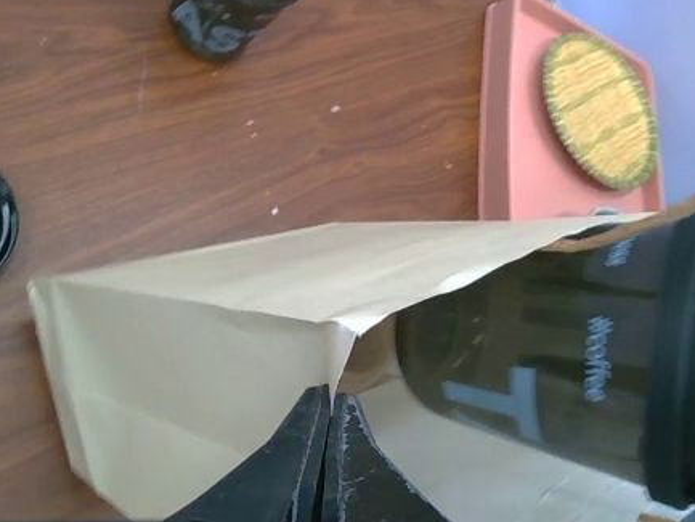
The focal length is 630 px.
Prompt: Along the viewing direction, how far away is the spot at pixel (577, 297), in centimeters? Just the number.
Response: 17.2

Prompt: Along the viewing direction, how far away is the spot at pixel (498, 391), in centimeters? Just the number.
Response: 19.2

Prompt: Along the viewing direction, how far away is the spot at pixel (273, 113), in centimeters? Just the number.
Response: 50.9

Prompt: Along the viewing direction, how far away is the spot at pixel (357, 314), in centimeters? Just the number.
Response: 13.8

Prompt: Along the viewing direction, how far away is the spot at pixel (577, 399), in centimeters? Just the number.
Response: 16.9

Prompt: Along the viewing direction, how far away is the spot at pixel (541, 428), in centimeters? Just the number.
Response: 18.1

